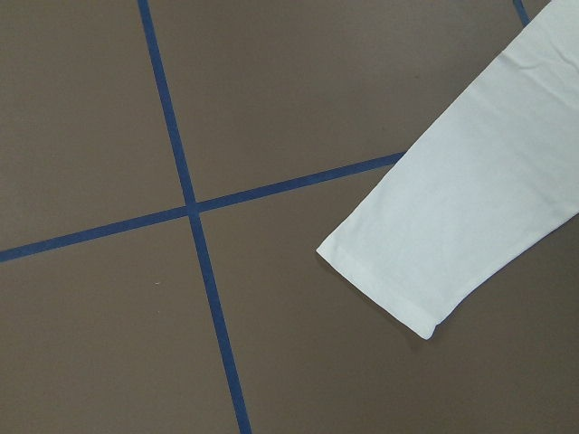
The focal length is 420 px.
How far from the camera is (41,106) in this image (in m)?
0.41

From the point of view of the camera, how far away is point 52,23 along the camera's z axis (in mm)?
427

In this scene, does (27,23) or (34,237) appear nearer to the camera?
(34,237)

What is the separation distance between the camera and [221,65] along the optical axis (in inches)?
16.93

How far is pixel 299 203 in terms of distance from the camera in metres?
0.41

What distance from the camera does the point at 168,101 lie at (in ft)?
1.38

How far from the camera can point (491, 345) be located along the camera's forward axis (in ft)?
1.29

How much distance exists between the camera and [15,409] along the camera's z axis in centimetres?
35.8

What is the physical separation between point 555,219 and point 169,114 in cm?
39.9

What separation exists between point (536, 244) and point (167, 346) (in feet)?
1.20

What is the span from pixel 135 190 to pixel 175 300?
0.367ft

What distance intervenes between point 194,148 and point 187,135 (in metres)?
0.01

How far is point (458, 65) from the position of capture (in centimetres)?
44.7

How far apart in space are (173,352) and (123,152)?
0.19 m

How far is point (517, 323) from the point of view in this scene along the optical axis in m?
0.40

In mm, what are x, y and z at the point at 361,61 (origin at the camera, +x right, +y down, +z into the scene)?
(75, -165, 440)

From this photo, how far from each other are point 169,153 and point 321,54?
0.613 ft

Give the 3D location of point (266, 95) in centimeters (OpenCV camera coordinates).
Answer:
(-2.4, -12.6, 42.7)

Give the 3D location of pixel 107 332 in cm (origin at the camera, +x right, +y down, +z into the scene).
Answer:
(-16.3, 10.1, 37.5)

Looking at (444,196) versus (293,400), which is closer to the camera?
(293,400)

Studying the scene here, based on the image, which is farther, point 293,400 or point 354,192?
point 354,192
